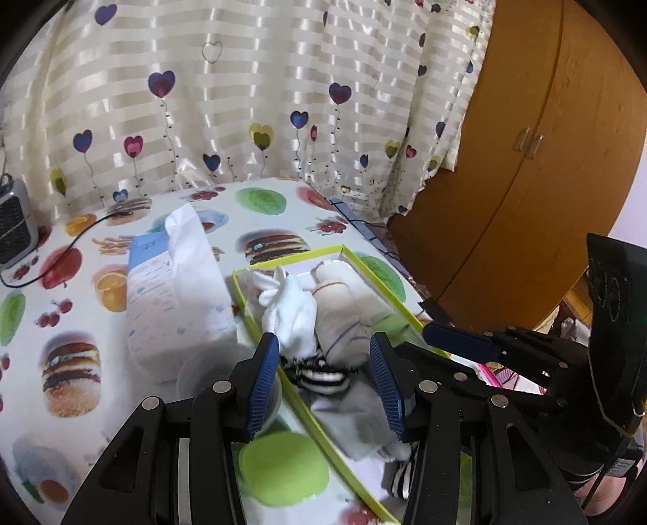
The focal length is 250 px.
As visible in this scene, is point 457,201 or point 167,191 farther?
point 457,201

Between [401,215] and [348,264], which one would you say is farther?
[401,215]

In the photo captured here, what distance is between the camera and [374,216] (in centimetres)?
94.4

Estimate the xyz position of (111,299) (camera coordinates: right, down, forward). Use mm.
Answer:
(-242, 28, 208)

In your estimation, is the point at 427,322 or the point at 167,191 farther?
the point at 167,191

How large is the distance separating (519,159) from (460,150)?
0.238 m

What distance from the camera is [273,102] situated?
1.543ft

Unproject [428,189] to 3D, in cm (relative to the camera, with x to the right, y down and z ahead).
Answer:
(43.0, -34.7, 90.6)

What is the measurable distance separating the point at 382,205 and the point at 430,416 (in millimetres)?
996

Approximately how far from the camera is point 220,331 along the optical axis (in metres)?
0.164

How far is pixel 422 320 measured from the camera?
30.5 cm

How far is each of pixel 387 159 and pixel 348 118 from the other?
0.825 feet

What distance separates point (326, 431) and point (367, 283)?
0.610 ft

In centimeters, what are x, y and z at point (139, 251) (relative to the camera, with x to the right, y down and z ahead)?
(-17.6, -2.2, 19.1)

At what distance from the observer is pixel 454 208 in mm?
845

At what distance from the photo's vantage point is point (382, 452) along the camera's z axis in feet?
0.500

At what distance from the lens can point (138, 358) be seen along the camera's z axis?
0.135 m

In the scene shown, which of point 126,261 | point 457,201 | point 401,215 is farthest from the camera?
point 401,215

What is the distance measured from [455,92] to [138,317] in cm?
97.7

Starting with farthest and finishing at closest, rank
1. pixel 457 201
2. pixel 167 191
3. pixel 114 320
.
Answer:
1. pixel 457 201
2. pixel 167 191
3. pixel 114 320

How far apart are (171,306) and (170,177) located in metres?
0.476

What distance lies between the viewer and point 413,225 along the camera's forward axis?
101.5cm

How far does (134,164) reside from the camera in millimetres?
372
